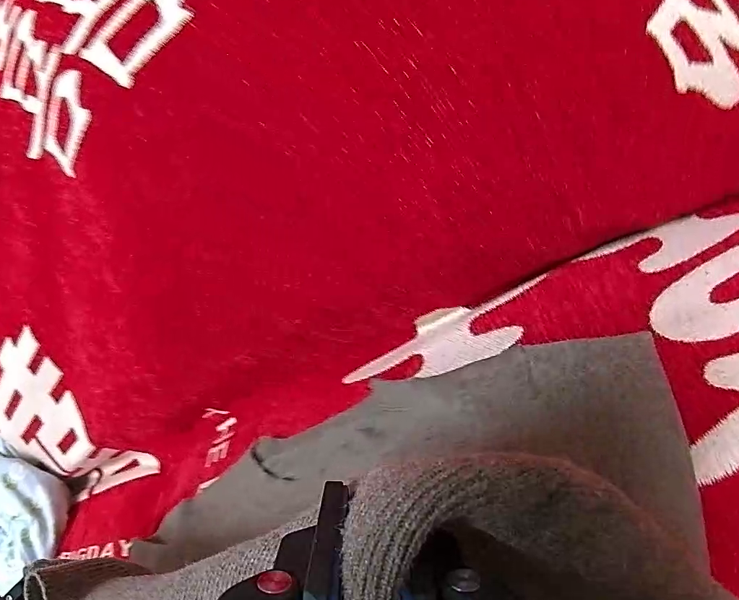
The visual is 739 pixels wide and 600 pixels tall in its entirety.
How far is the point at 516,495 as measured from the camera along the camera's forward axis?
0.10 meters

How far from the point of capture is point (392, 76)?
23.0 centimetres

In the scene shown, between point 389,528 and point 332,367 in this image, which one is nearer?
point 389,528

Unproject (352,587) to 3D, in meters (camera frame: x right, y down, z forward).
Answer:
(-0.003, 0.055, 0.072)

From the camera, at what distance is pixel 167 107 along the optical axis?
0.27m

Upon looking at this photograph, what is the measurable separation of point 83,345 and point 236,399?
186 mm

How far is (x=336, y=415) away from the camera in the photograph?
1.056 ft

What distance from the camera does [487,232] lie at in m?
0.26

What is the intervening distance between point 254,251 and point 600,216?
22.4 cm

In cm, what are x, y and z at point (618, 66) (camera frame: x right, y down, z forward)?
(13.5, -13.8, 19.6)

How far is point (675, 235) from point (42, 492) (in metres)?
0.83

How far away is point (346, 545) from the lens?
0.266 ft

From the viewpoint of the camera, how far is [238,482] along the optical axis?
1.054 ft

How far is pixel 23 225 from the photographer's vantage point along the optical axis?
372mm

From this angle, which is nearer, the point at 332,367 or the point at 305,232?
the point at 305,232

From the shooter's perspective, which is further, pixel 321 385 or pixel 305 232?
pixel 321 385

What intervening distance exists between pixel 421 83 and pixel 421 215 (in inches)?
3.10

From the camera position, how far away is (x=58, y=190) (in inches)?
13.06

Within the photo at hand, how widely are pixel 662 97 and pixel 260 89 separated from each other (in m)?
0.24

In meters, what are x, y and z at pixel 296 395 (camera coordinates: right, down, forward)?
(-0.065, 0.083, 0.382)

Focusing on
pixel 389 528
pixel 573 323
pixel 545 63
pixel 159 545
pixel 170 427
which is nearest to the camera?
pixel 389 528

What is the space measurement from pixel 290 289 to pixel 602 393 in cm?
20.6

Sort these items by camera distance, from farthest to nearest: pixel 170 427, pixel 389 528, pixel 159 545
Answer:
pixel 170 427 > pixel 159 545 > pixel 389 528
